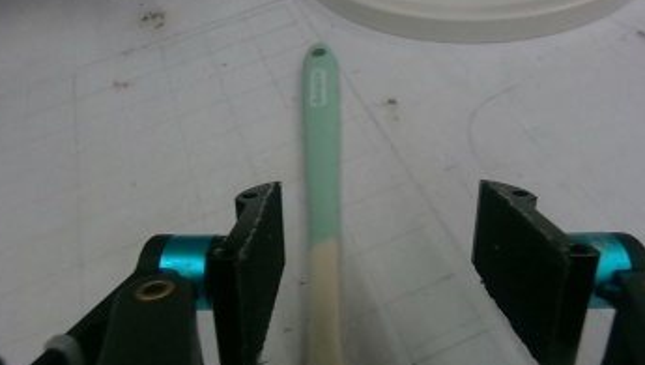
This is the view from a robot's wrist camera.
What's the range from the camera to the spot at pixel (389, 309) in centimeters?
12.2

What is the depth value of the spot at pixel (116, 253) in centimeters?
14.8

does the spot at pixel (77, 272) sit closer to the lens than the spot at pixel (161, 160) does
yes

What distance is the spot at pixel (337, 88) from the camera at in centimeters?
18.0

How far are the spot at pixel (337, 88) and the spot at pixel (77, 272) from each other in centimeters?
12.4

